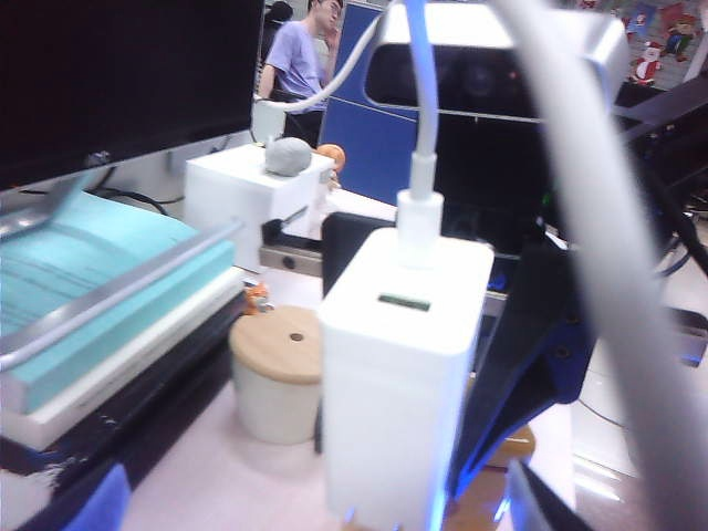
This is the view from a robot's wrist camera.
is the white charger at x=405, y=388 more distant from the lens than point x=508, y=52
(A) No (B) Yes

(A) No

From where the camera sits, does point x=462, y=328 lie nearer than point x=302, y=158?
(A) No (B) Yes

(B) Yes

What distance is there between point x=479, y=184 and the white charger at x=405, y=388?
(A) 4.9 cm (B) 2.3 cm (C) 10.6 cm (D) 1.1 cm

(C) 10.6 cm

